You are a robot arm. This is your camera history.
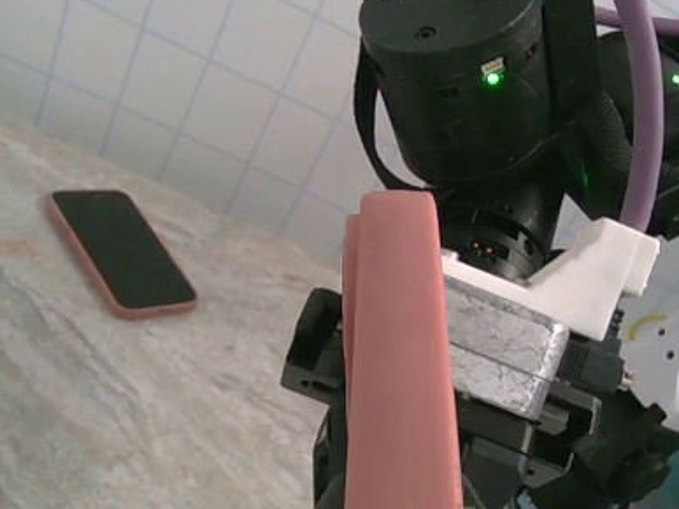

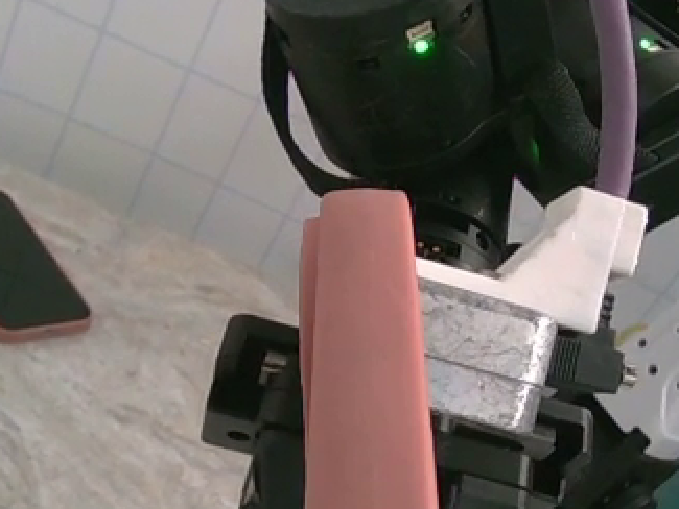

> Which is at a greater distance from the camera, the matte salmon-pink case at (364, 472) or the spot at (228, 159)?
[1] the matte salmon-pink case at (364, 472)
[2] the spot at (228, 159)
2
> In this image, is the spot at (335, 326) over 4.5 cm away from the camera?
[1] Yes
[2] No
1
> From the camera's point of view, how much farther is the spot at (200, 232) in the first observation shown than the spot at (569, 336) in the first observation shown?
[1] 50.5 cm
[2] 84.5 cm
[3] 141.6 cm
1
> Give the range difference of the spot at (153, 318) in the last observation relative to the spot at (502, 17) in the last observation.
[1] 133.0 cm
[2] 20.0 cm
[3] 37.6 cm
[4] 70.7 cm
3
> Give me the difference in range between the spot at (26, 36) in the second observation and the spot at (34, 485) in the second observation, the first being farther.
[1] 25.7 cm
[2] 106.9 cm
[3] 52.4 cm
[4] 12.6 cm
1
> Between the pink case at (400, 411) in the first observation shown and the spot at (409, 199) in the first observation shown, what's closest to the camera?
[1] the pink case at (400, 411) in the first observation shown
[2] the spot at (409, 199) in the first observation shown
1
